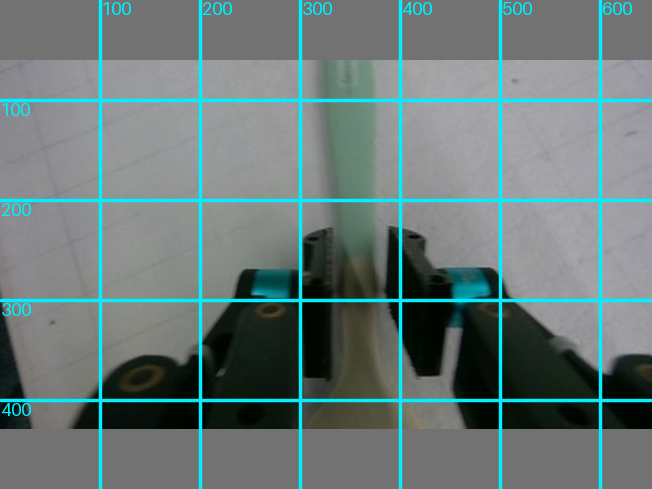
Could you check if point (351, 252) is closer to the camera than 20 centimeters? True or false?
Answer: True
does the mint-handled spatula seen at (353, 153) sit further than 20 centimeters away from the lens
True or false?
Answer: False
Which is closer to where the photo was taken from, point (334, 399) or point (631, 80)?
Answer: Point (334, 399)
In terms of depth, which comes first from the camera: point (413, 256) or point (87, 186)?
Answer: Point (413, 256)
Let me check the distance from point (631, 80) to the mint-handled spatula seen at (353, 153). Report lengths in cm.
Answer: Roughly 10.9 centimeters
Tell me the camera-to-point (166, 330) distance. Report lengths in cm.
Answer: Roughly 10.9 centimeters
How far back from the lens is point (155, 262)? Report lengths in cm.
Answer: Roughly 11.4 centimeters
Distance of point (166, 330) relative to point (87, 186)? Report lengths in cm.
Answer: Roughly 6.0 centimeters
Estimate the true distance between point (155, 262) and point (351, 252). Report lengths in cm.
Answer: Roughly 6.7 centimeters
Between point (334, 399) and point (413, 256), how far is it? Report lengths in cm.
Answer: Roughly 4.4 centimeters
